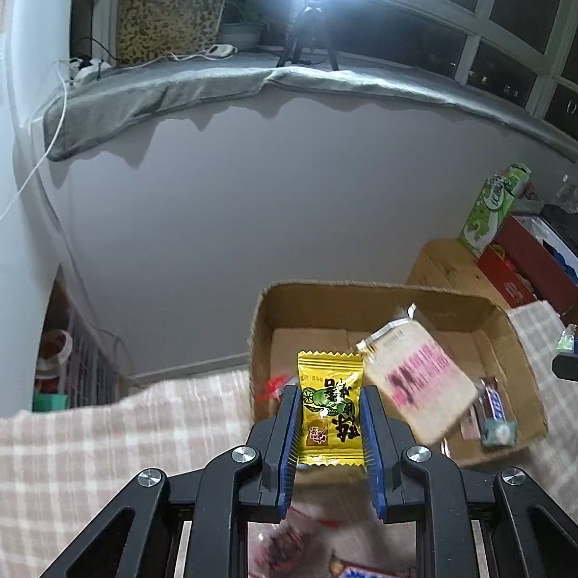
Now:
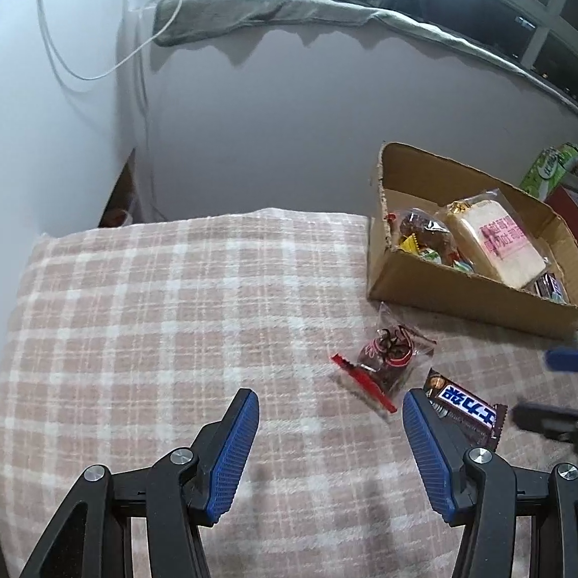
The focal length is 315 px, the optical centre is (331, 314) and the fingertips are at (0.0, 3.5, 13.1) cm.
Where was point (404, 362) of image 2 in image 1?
[293, 564]
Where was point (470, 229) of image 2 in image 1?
[376, 381]
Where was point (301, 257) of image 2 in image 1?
[194, 447]
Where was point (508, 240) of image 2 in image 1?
[424, 380]
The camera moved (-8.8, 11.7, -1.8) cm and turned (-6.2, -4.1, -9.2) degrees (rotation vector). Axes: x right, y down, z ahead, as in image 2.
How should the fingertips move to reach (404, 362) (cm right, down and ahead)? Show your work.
In image 1: (293, 564)
Lens distortion: too large to triangulate
Depth by eye ≈ 20.3 cm
Right of the camera = (x - centre x) * depth / focal length = (404 - 331) * 20.3 / 315 = 4.7 cm
Down from the camera = (y - centre y) * depth / focal length = (362 - 314) * 20.3 / 315 = 3.1 cm
Offset = (right, down, depth) - fingertips = (4.7, 3.1, 20.3) - (0.0, 3.5, 13.1) = (4.7, -0.4, 7.2) cm
If I closed now, would that point be between the fingertips? no
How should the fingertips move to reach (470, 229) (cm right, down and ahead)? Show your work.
In image 1: (376, 381)
Lens distortion: too large to triangulate
Depth by eye ≈ 27.8 cm
Right of the camera ≈ 13.5 cm
Down from the camera ≈ -8.2 cm
Offset = (right, down, depth) - fingertips = (13.5, -8.2, 27.8) - (0.0, 3.5, 13.1) = (13.5, -11.7, 14.7) cm
If I closed now, would that point be between the fingertips? no
